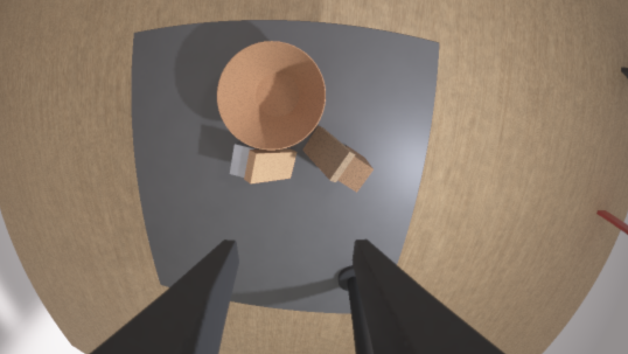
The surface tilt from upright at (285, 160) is 40 deg.
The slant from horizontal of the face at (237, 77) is 62 deg.
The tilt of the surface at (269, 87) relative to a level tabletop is 0 deg.
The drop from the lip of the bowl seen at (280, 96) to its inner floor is 9.8 cm.
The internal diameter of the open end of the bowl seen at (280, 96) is 19.9 cm.
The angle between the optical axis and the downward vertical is 19 deg.
